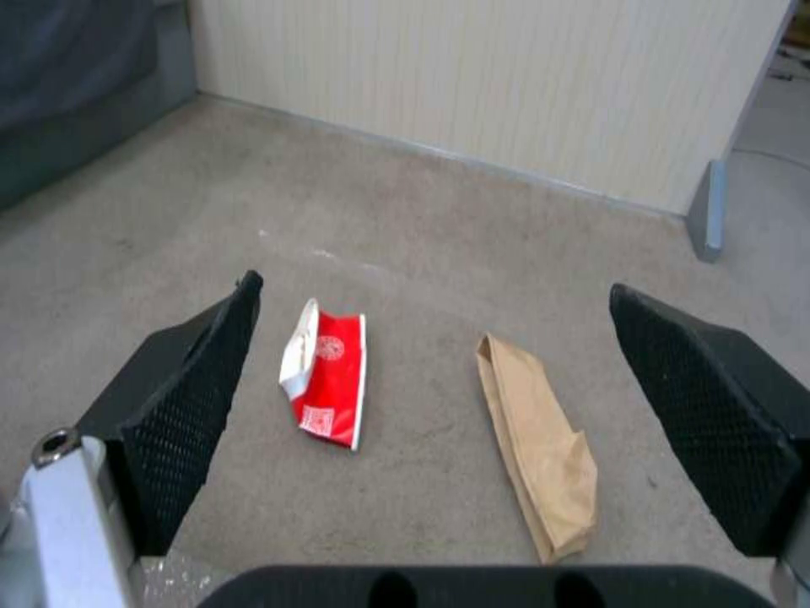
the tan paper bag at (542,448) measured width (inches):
3
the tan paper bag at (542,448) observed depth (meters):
0.44
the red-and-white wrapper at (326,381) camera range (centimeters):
50
